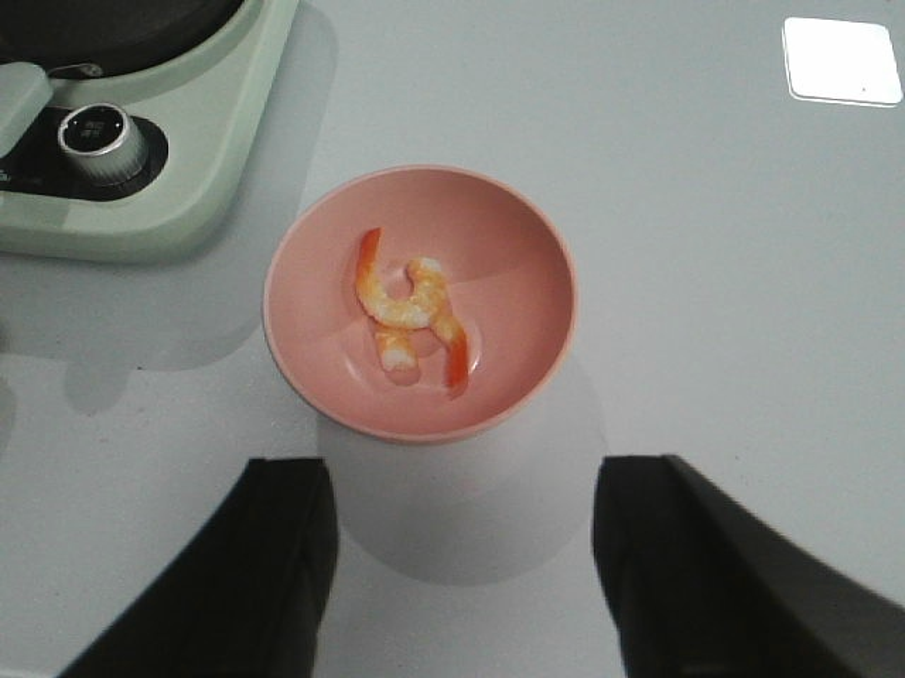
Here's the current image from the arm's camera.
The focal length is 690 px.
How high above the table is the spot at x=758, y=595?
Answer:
234 mm
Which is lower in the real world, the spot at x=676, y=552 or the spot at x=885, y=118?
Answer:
the spot at x=885, y=118
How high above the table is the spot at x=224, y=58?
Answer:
62 mm
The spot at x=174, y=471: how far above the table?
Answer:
0 mm
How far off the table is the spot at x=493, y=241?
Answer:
36 mm
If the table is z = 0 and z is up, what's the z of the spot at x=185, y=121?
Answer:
62 mm
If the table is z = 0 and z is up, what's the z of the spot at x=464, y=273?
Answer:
20 mm
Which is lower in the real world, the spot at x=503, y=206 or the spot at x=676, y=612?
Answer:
the spot at x=503, y=206
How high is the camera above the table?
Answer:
318 mm
